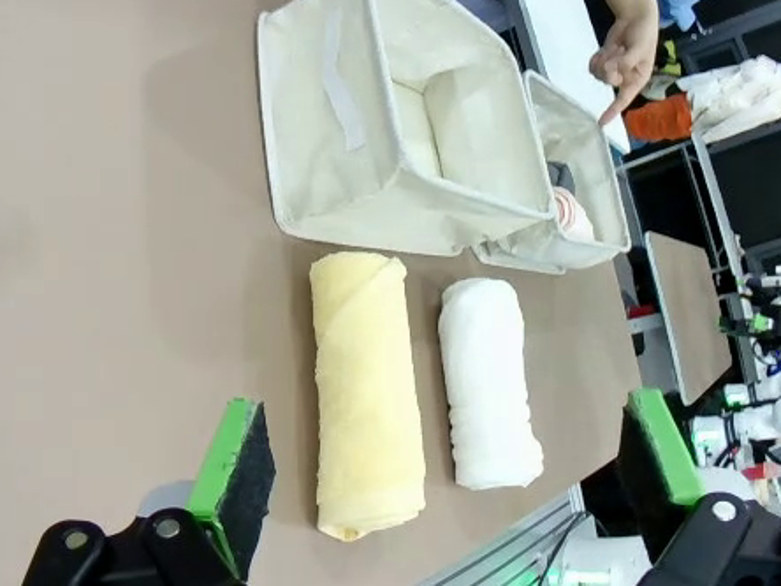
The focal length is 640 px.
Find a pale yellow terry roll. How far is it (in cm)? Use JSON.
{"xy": [370, 474], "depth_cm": 42.2}
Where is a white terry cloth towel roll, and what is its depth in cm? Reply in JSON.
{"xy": [498, 453], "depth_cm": 56.8}
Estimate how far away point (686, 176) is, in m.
4.207
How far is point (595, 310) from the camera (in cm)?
107.7
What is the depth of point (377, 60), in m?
0.481
